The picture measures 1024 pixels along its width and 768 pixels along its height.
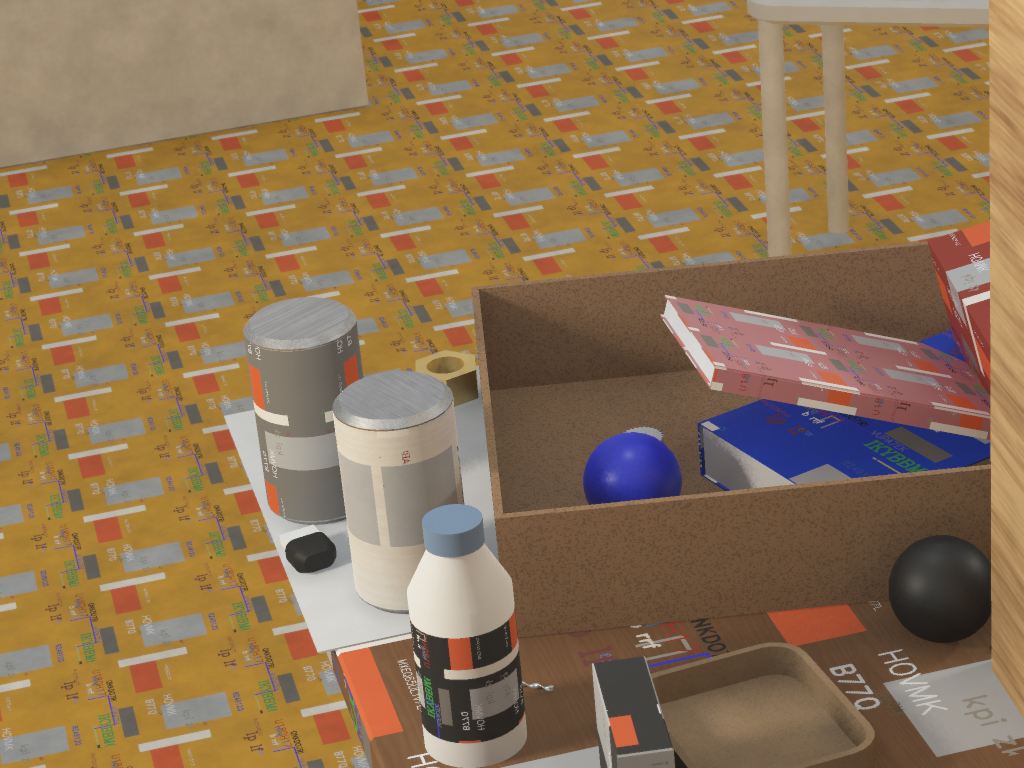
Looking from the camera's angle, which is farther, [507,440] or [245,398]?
[245,398]

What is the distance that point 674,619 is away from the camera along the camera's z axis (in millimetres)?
1443

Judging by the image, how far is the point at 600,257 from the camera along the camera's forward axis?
11.673 ft

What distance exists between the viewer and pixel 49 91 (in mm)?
4006

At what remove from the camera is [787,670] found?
1.381 metres

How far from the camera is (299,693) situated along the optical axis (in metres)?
2.662

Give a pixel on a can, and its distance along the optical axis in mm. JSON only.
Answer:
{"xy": [394, 476], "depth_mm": 1430}

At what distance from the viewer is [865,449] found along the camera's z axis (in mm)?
1518

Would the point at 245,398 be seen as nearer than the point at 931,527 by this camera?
No

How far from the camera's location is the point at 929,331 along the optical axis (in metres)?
1.704

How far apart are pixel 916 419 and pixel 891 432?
64 millimetres

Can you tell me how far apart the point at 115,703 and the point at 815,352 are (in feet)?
4.320

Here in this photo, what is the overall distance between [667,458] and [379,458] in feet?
0.588

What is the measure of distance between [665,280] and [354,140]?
2389mm

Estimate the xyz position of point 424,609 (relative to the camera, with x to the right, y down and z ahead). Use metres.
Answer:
(-0.043, 0.111, 1.304)

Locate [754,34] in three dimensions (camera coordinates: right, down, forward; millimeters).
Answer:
(393, -566, 4298)

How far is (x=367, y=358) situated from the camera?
10.957 feet

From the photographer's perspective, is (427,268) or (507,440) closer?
(507,440)
